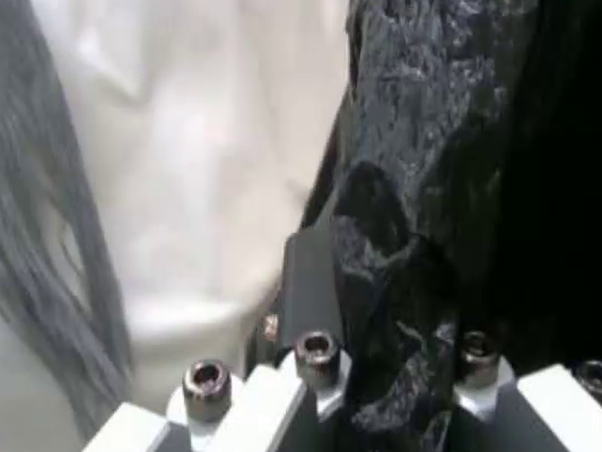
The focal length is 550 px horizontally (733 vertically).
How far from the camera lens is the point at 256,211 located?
11.77 inches

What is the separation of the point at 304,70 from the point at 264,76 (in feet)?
0.096

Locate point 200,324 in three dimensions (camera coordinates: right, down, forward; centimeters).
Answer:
(-4.8, 3.5, 26.8)

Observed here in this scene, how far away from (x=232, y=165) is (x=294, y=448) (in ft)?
0.687

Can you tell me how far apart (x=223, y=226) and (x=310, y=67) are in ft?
0.304

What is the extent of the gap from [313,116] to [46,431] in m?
0.186

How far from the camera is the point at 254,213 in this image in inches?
11.73

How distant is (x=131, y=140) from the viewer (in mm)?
250

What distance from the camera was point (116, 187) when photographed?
244mm

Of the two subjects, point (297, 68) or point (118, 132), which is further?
point (297, 68)

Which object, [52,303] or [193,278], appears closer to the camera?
[52,303]

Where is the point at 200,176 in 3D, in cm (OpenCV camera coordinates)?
(-4.9, -1.8, 27.4)

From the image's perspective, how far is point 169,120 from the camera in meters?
0.263

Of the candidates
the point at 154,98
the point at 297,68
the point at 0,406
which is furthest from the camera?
the point at 297,68

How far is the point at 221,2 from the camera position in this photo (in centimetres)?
28.6

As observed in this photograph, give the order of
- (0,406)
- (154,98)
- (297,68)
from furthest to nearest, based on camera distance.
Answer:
(297,68)
(154,98)
(0,406)

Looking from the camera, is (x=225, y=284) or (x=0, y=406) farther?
(x=225, y=284)

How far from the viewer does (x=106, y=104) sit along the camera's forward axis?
24.3cm

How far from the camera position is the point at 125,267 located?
0.798 ft

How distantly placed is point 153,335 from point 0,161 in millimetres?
81

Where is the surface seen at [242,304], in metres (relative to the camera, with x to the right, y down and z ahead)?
(-0.031, 0.030, 0.291)

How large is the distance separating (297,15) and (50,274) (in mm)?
172

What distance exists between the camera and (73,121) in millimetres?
233
